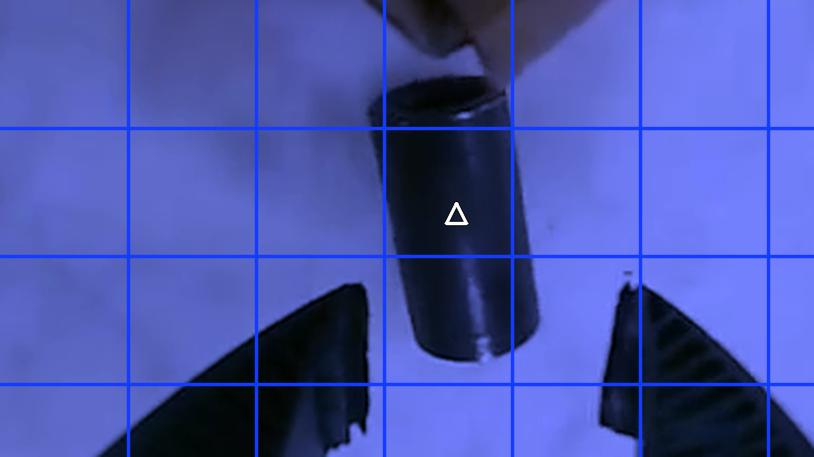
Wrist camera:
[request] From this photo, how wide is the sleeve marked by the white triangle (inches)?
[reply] 0.7 inches
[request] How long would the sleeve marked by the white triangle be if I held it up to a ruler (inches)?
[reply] 1.6 inches
